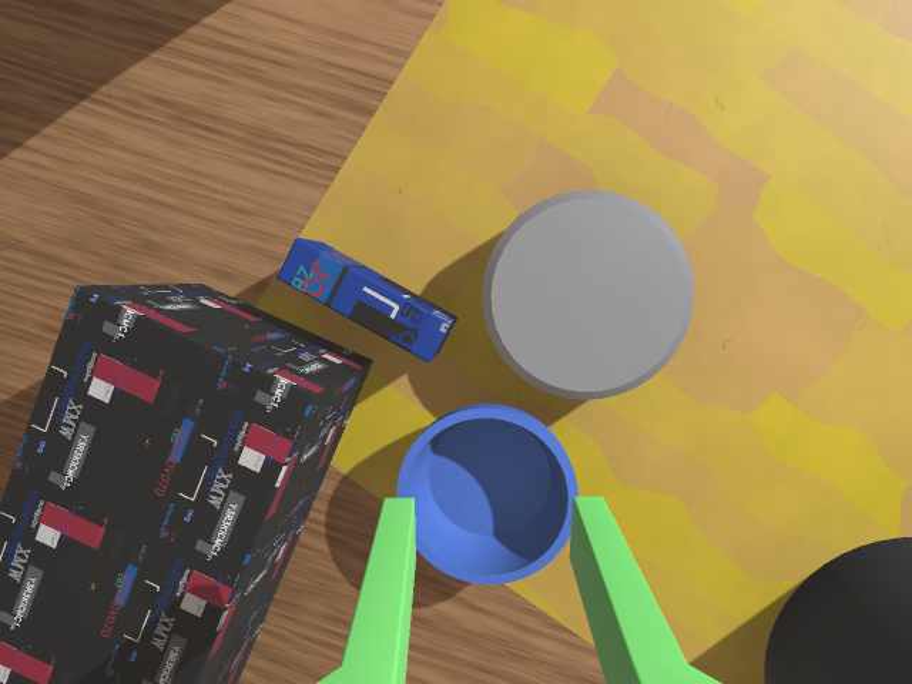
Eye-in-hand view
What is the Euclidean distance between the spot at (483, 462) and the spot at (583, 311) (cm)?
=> 8.8 cm
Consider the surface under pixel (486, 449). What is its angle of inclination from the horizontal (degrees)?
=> 0°
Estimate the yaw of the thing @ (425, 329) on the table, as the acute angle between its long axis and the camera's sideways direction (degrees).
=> 29°
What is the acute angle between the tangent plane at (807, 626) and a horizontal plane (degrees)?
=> 88°
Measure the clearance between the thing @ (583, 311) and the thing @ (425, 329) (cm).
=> 1.3 cm
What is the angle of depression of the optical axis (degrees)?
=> 82°
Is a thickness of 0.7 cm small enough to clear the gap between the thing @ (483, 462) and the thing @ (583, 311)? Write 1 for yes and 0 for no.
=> 1
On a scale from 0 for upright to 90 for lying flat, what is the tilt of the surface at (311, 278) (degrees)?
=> 90°
